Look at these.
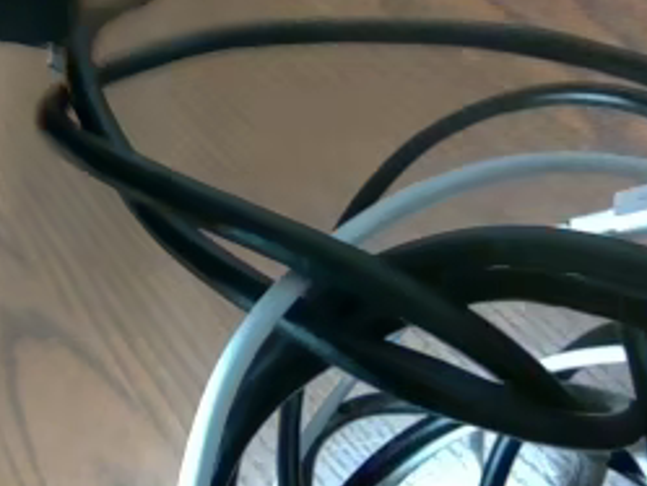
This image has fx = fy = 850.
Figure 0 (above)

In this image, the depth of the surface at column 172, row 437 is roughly 33.1 cm.
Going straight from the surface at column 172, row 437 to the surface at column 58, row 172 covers 14.4 cm.
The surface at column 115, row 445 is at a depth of 34.7 cm.
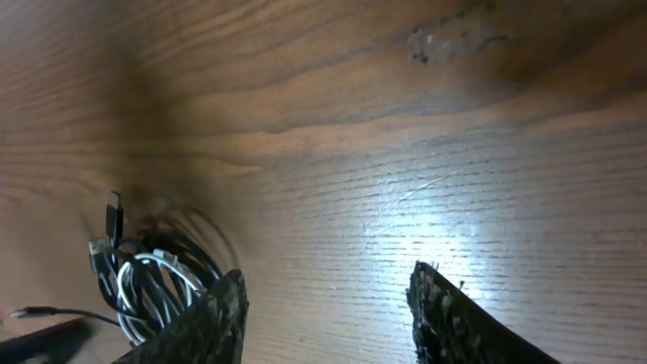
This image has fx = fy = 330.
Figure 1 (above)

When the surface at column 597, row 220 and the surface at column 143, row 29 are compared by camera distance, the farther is the surface at column 143, row 29.
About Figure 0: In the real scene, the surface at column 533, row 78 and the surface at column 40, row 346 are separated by 24.5 cm, point to point.
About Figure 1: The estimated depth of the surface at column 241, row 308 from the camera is 9.8 cm.
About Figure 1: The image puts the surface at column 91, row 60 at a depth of 23.6 cm.
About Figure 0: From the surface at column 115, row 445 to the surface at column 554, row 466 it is 18.2 cm.
